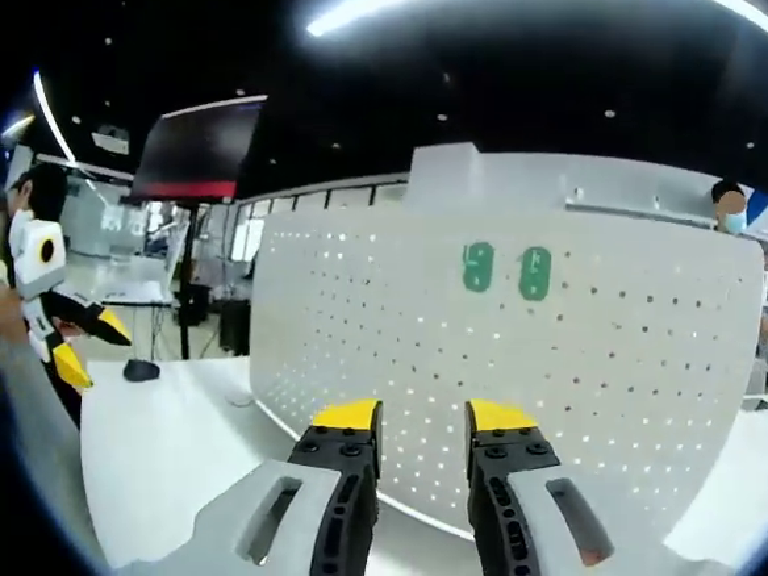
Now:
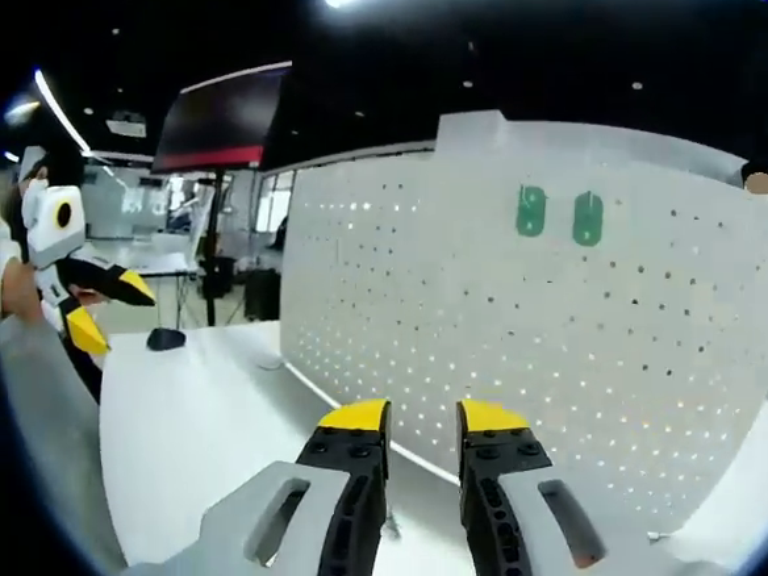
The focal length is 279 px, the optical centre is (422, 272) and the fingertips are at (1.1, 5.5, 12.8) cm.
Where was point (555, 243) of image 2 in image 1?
[504, 297]
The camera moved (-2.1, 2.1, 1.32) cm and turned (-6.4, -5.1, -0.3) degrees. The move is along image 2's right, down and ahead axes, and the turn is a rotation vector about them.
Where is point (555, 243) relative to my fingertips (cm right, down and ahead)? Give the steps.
Same point in image 1: (504, 297)
Lens distortion: too large to triangulate
Depth: about 21.7 cm
Right of the camera: about 11.2 cm
Down from the camera: about -2.4 cm
Offset = (right, down, depth) - fingertips = (11.2, -2.4, 21.7) - (1.1, 5.5, 12.8) = (10.1, -7.9, 8.9) cm
Is that point where the fingertips would close? no
